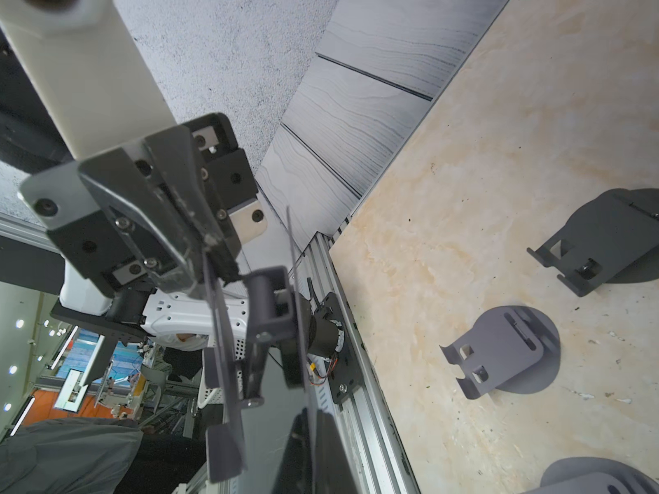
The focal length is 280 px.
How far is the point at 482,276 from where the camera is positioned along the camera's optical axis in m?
0.329

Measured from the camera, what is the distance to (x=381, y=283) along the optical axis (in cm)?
45.7

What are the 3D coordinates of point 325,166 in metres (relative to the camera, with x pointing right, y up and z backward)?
(-0.012, 0.164, -0.628)

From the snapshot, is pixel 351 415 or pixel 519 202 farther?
pixel 351 415

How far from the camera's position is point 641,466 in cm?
19.4

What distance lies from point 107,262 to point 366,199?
49.5cm

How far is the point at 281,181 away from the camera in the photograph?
629 millimetres

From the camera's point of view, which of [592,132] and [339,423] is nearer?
[592,132]

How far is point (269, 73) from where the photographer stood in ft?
1.714

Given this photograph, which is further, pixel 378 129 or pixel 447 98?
pixel 378 129

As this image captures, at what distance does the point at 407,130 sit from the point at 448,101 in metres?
0.132

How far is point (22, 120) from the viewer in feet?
0.472

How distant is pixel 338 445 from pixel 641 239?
0.953 ft

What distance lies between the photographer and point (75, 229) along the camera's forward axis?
0.373 ft

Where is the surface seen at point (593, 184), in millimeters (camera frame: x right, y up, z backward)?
(250, 55, -280)

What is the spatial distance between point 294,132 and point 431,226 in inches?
13.23

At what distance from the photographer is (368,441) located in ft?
1.197

